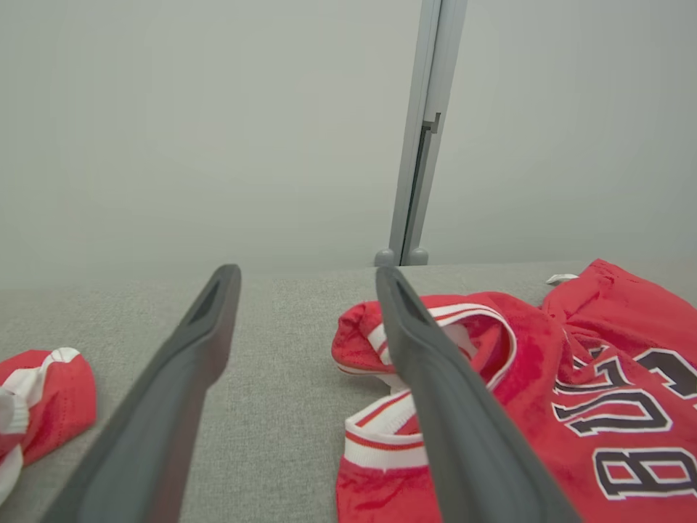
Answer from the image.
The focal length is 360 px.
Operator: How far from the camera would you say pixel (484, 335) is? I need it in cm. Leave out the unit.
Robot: 20.5
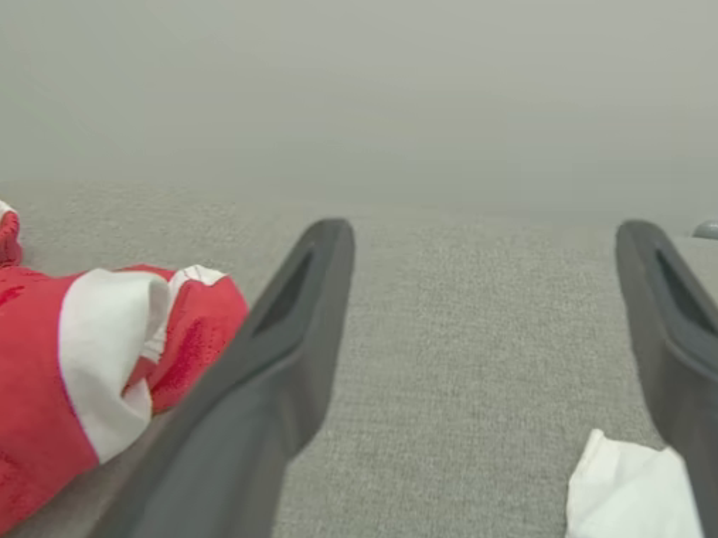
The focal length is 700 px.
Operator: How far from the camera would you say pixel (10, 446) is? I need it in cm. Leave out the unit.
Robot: 21.6
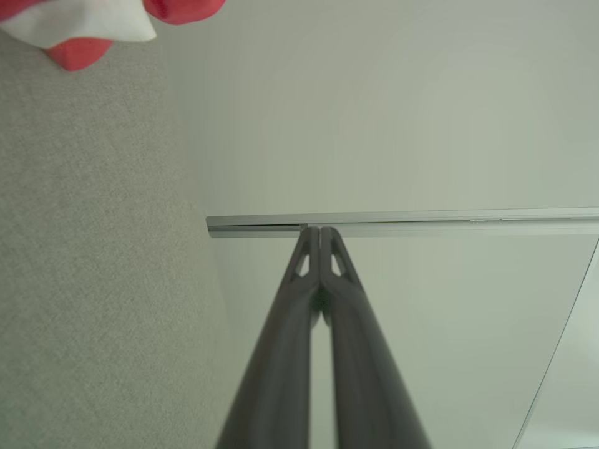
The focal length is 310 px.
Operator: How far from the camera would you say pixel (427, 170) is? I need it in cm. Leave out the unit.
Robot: 65.4
